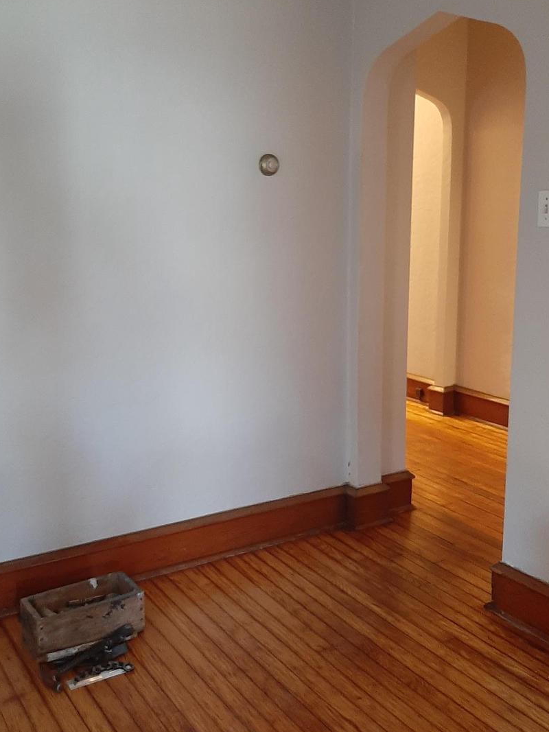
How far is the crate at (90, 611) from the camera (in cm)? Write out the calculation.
Endpoints: (22, 633), (143, 597)
True span ≈ 41.4 cm
Apparent span = √((143 - 22)² + (633 - 597)²) = 126 px
Focal length ≈ 790 px
Depth = focal length · true span / apparent span = 790 · 41.4 / 126 = 259.6 cm
